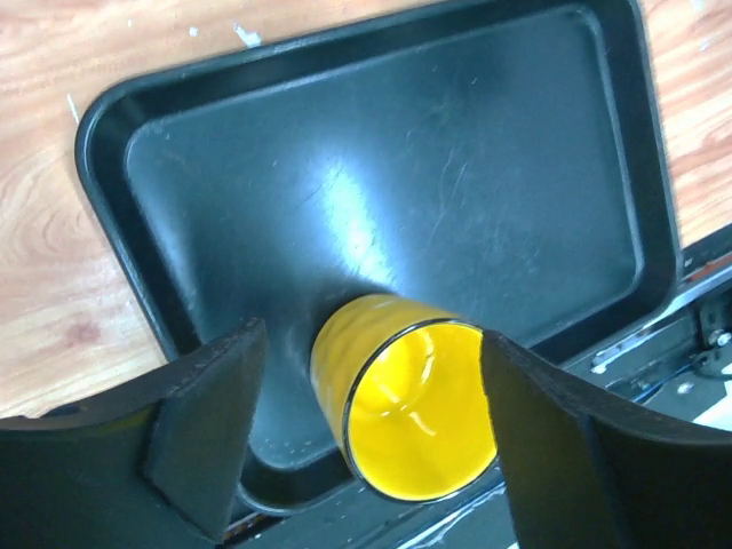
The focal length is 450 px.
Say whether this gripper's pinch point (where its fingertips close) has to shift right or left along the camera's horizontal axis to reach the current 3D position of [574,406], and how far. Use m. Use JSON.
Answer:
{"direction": "right", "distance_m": 0.038}

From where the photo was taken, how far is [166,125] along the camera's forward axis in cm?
22.2

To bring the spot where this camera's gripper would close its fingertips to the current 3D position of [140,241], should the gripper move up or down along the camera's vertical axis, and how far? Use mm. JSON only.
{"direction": "up", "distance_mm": 36}

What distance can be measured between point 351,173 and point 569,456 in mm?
206

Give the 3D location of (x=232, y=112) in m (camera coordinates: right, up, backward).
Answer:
(-0.073, 0.087, -0.232)

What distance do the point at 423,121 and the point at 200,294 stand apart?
163 millimetres

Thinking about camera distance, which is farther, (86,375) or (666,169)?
(666,169)

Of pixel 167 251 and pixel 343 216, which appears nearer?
pixel 167 251

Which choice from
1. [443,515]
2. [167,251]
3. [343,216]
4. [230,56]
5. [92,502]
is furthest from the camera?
[443,515]

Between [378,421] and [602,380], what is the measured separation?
200 millimetres

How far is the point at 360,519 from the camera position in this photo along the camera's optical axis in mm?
289

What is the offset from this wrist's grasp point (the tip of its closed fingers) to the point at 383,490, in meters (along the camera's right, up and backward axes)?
(0.005, -0.072, -0.041)

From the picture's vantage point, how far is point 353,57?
24.4 centimetres

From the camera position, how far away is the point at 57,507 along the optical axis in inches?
2.24

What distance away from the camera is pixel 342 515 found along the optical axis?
284 millimetres

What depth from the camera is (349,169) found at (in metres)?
0.26

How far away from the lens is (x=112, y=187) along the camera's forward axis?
20.6 centimetres

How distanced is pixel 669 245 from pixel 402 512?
0.27m

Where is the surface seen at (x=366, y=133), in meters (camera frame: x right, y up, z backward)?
(-0.004, 0.084, -0.257)

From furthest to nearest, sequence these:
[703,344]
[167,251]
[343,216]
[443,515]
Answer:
1. [703,344]
2. [443,515]
3. [343,216]
4. [167,251]

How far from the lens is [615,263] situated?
33.5cm

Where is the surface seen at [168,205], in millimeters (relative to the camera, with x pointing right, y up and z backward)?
(-105, 38, -228)

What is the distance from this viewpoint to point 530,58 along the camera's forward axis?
0.29 metres

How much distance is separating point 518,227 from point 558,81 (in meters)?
0.10

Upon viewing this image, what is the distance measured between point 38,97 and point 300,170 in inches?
4.91

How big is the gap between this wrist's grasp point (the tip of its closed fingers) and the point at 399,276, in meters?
0.13
